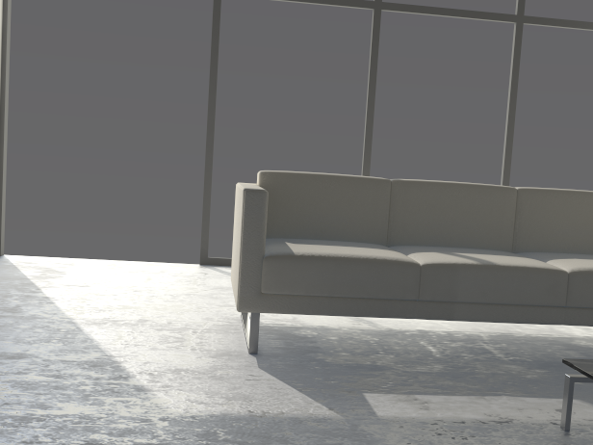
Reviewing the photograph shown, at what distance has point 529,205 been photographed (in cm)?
373

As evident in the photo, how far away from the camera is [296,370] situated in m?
2.86

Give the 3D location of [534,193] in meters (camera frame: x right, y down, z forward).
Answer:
(1.05, -0.13, 3.73)

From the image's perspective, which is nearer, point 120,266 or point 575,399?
point 575,399

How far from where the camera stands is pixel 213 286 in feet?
15.3

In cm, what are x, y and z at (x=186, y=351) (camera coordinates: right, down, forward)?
(-39, 46, 305)

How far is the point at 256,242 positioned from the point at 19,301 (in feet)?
4.60

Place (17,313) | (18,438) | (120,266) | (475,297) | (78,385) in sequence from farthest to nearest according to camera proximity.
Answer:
(120,266) > (17,313) > (475,297) > (78,385) > (18,438)

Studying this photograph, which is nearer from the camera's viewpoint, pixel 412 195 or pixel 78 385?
pixel 78 385

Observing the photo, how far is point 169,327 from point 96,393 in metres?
1.03

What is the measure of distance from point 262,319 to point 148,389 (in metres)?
1.28

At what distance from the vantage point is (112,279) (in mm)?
4673

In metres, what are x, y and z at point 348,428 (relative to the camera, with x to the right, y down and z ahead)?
(0.14, 0.55, 2.25)

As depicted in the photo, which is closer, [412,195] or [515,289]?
[515,289]

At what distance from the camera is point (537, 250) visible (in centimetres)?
375

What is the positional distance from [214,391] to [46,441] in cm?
62

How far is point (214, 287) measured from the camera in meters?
4.62

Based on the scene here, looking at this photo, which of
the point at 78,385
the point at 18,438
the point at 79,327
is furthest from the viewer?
the point at 79,327

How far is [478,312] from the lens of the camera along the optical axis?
3124 mm

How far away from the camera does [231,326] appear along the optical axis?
11.7 ft

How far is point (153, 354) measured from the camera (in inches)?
117

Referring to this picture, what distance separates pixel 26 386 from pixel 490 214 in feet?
6.90

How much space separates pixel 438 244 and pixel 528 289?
64 cm
